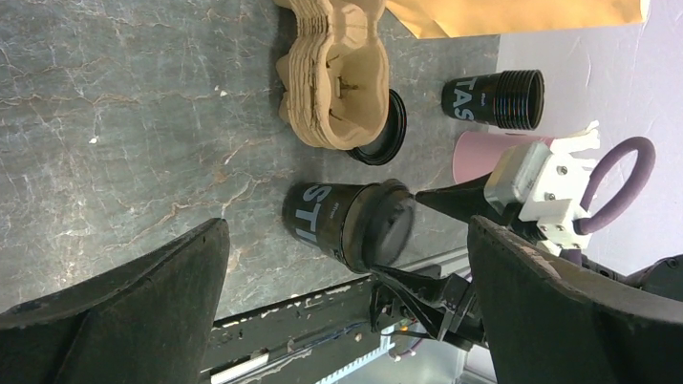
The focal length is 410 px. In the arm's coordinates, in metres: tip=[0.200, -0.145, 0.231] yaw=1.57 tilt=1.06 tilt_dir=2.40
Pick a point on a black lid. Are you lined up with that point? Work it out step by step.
Black lid: pixel (369, 157)
Where the gripper would land, going straight down: (101, 164)
Error right in the image ~ 0.284 m
Error up in the image ~ -0.027 m
Image right, in the arm's axes = (cos(yaw), sin(yaw)) = (cos(1.57), sin(1.57)) = (0.001, 1.000)
Image up, in the arm's axes = (-sin(yaw), cos(yaw)) = (-1.000, 0.001)
Move = error right * image right + error up * image up = 0.284 * (0.001, 1.000) + (-0.027) * (-1.000, 0.001) = (0.027, 0.284) m
Target = tip + move = (0.200, -0.145) + (0.027, 0.284) = (0.227, 0.139) m
Length of the move = sqrt(0.027**2 + 0.284**2) = 0.285 m
Lined up (within 0.02 m)? 0.285 >= 0.02, so no
